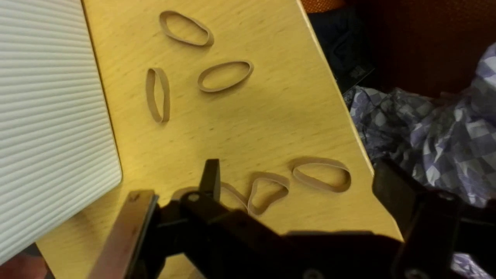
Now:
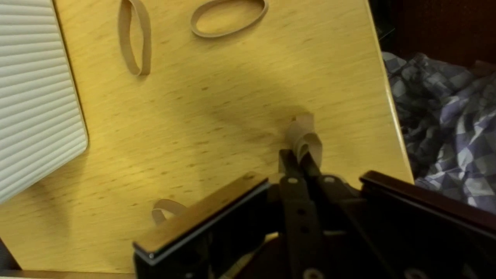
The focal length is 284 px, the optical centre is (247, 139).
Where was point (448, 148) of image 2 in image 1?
[419, 167]
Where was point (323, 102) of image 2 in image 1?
[302, 134]
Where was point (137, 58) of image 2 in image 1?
[159, 110]
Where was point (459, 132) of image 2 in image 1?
[425, 153]
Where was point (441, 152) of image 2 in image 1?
[414, 170]
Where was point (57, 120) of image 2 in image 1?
[100, 160]
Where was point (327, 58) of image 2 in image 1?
[301, 101]
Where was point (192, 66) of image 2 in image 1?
[201, 113]
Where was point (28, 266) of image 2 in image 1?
out of view
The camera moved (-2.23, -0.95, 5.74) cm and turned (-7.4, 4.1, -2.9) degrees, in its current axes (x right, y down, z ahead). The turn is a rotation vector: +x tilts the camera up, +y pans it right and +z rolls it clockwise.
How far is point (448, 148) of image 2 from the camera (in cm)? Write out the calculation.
Same point in image 1: (419, 167)
Lens distortion: small
Corrected for the turn = (419, 167) rotated by (7.4, -4.1, 2.9) degrees = (391, 138)
Parallax in x = 391 - 448 = -57 px
Pixels from centre = 391 - 247 = 144 px
Depth = (focal length · move right - pixels from centre · move ahead) / parallax = (284 · (-2.23) - 144 · 5.74) / (-57) = (-633.32 - 826.56) / (-57) = -1459.88 / (-57) = 25.6 cm
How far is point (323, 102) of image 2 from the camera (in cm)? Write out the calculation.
Same point in image 1: (302, 134)
Lens distortion: small
Corrected for the turn = (302, 134) rotated by (7.4, -4.1, 2.9) degrees = (283, 100)
Parallax in x = 283 - 323 = -40 px
Pixels from centre = 283 - 247 = 36 px
Depth = (focal length · move right - pixels from centre · move ahead) / parallax = (284 · (-2.23) - 36 · 5.74) / (-40) = (-633.32 - 206.64) / (-40) = -839.96 / (-40) = 21.0 cm
